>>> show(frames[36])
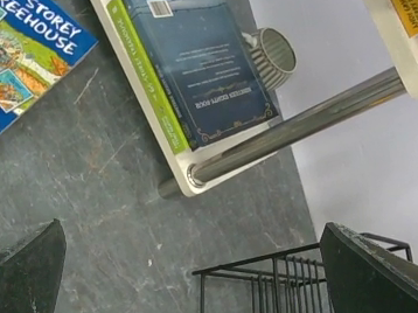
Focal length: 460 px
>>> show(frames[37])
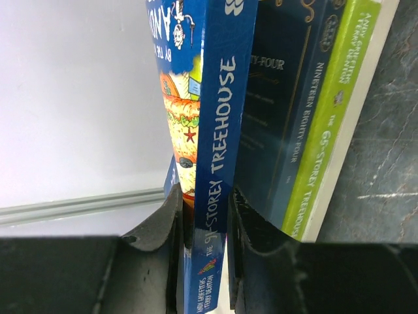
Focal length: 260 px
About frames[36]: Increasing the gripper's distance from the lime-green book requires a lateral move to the right.
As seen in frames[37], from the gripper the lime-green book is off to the right.
